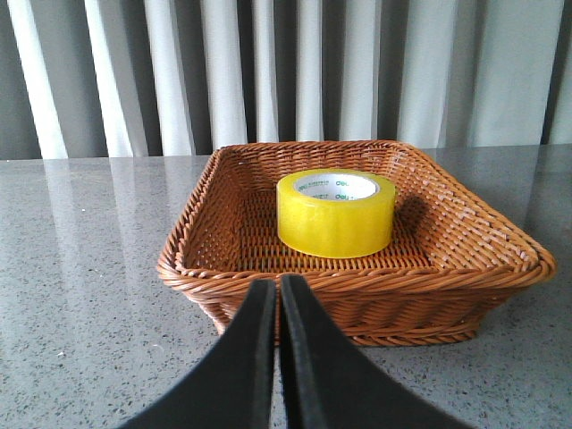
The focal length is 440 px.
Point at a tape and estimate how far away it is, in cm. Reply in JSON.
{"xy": [334, 212], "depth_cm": 37.2}
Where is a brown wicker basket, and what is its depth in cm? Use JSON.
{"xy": [456, 261], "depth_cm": 35.0}
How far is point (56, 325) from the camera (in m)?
0.33
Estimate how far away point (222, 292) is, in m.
0.25
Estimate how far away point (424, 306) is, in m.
0.27
